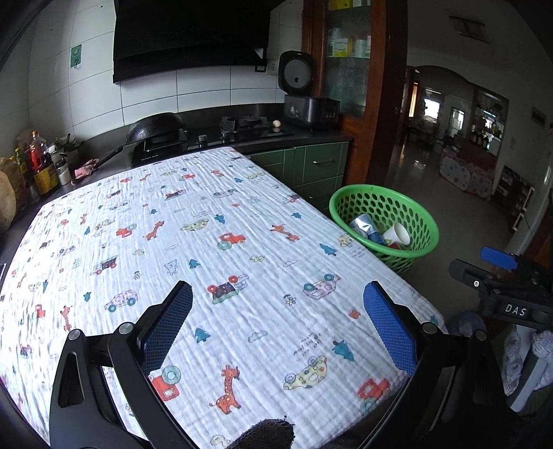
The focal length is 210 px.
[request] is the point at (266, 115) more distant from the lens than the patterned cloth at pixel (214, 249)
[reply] Yes.
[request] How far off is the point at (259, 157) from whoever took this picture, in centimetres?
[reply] The point at (259, 157) has a depth from the camera of 85.9 cm.
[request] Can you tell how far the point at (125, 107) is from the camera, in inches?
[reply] Along the camera's viewing axis, the point at (125, 107) is 31.4 in out.
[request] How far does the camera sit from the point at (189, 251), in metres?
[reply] The point at (189, 251) appears at a camera distance of 0.293 m.
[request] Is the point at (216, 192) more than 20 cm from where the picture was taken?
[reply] Yes.
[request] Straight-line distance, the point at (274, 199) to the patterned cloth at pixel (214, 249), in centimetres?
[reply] The actual distance between the point at (274, 199) and the patterned cloth at pixel (214, 249) is close to 17.2 cm.
